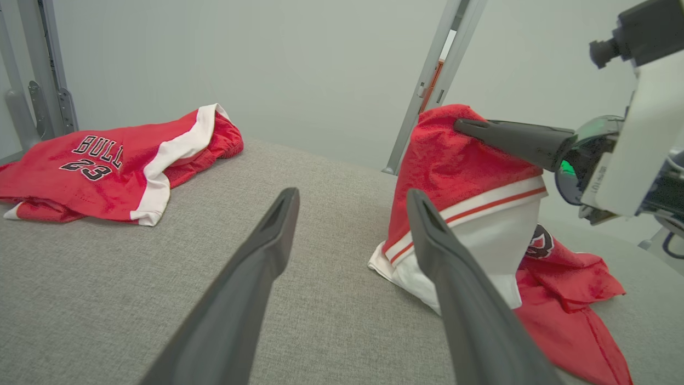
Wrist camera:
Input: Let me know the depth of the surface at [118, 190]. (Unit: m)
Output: ~0.274m
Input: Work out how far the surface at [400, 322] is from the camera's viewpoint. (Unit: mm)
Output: ~238mm
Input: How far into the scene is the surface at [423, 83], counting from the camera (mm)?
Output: ~695mm
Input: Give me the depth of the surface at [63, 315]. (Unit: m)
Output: ~0.181m
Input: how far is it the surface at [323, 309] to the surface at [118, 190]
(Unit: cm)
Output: ~24.2cm
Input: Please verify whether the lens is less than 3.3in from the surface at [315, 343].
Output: no
